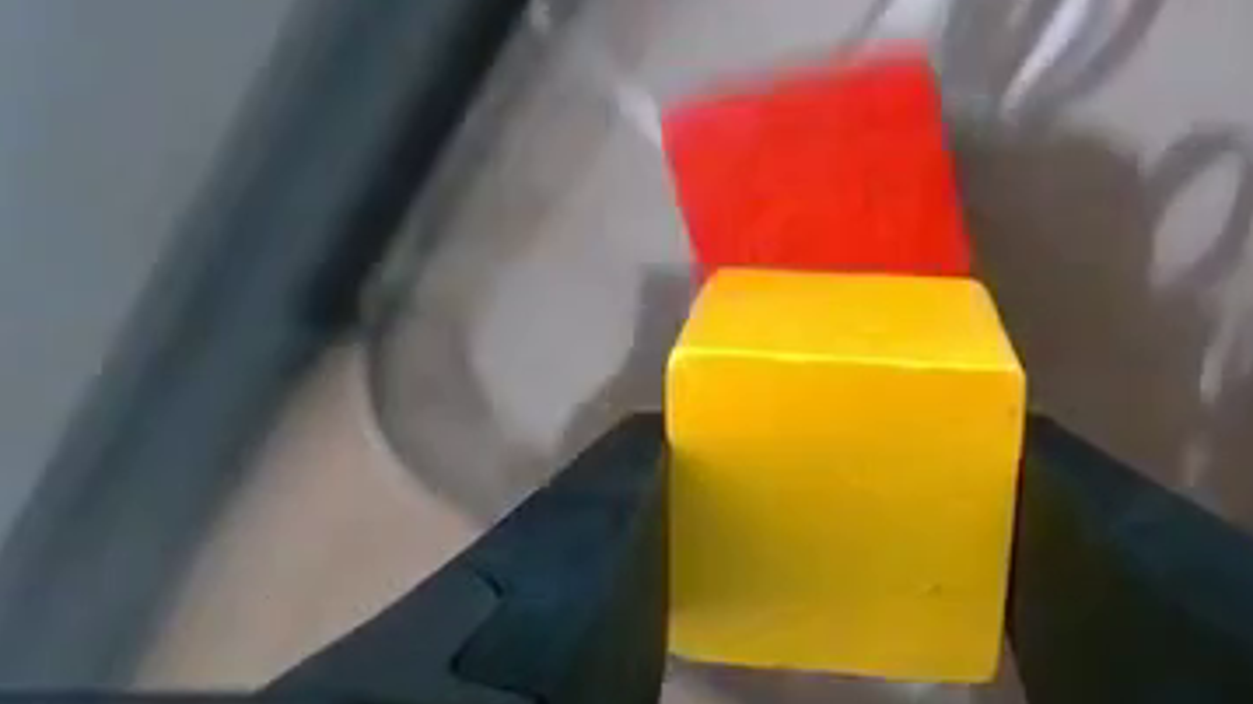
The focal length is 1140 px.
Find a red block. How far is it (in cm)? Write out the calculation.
Position in the image: (813, 183)
Edge pixels: (684, 208), (945, 156)
Size in pixels = sqrt((945 - 684)^2 + (208 - 156)^2) = 266 px
Actual size ≈ 2.7 cm
Distance = focal length * actual size / size in pixels = 1140 * 2.7 / 266 = 11.6 cm
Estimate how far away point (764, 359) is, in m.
0.091
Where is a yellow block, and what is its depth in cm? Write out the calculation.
Position in the image: (845, 394)
Edge pixels: (673, 466), (1012, 483)
Size in pixels = sqrt((1012 - 673)^2 + (483 - 466)^2) = 339 px
Actual size ≈ 2.7 cm
Distance = focal length * actual size / size in pixels = 1140 * 2.7 / 339 = 9.1 cm
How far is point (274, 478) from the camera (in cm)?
17.0
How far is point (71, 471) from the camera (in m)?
0.151
